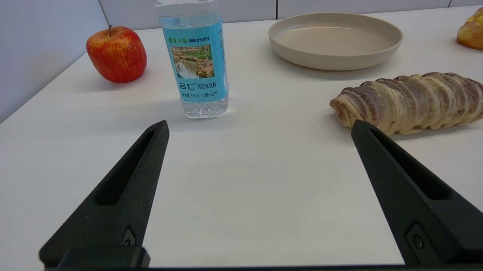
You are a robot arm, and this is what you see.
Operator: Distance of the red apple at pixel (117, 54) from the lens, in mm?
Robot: 340mm
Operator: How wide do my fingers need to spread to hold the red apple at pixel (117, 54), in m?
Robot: 0.076m
